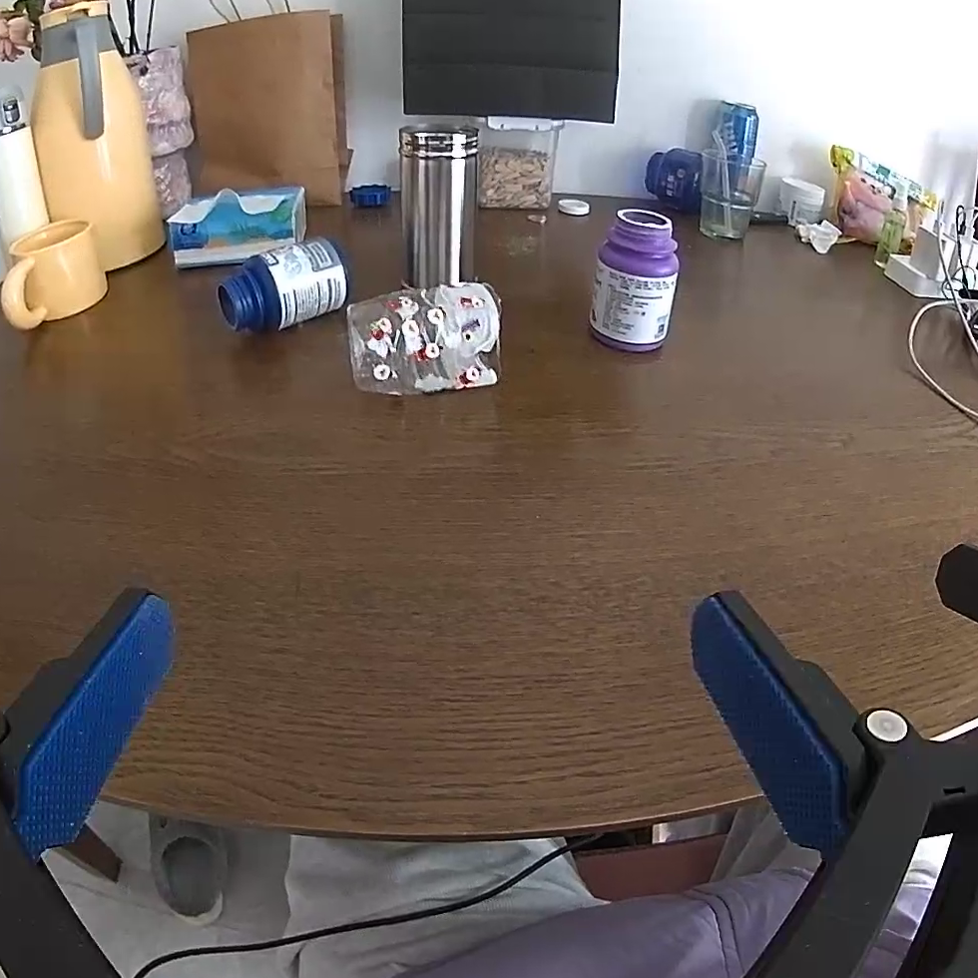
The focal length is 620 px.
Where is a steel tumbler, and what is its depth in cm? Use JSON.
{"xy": [437, 206], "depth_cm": 45.0}
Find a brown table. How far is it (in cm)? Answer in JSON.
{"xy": [435, 540], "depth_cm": 30.3}
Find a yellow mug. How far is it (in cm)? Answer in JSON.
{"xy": [56, 272], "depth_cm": 48.2}
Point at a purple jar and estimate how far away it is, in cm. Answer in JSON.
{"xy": [635, 280], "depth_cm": 41.5}
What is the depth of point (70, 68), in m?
0.45
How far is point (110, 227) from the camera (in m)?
0.56
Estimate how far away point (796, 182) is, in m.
0.74
